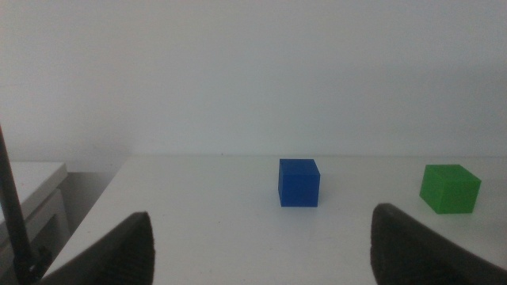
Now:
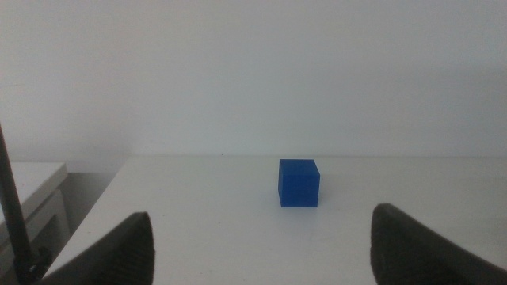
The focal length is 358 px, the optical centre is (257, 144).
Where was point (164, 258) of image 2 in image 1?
[164, 258]
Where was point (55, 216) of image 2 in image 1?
[55, 216]
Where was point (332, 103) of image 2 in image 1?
[332, 102]
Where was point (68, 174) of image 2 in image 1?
[68, 174]
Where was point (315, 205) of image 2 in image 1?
[315, 205]
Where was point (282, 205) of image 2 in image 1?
[282, 204]
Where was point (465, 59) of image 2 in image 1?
[465, 59]
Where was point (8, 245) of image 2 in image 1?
[8, 244]
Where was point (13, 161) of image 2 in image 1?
[12, 160]
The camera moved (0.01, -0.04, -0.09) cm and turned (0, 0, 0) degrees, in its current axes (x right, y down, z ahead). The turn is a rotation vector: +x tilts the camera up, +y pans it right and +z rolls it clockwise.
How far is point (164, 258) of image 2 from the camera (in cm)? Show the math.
Same point in image 1: (164, 258)
Lens distortion: small
Without the rotation = (164, 258) rotated by (0, 0, 0) degrees = (164, 258)
Parallax in x = 164 - 164 = 0 px, too small to triangulate
Estimated depth ~ 40.7 cm
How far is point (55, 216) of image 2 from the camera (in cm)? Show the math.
Same point in image 1: (55, 216)
Lens distortion: small
Without the rotation = (55, 216) rotated by (0, 0, 0) degrees = (55, 216)
Parallax in x = 55 - 55 = 0 px, too small to triangulate
Estimated depth ~ 63.3 cm
